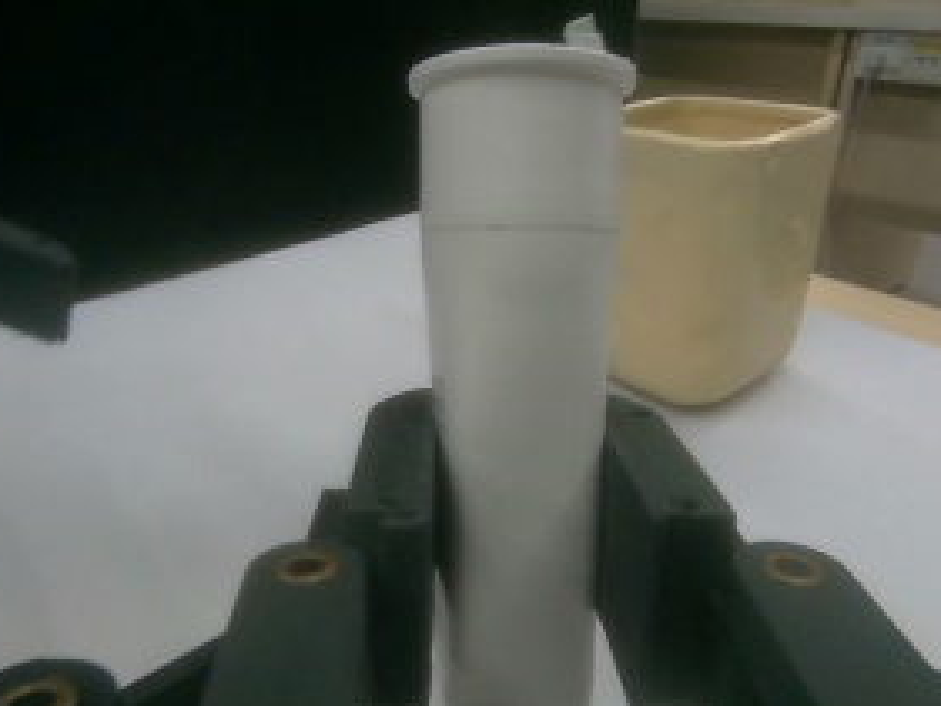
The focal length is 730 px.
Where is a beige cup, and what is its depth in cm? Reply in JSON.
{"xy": [728, 158], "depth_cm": 24.6}
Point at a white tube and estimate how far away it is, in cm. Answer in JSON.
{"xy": [520, 102], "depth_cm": 7.6}
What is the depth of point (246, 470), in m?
0.289
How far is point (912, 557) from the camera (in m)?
0.231
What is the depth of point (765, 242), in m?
0.271
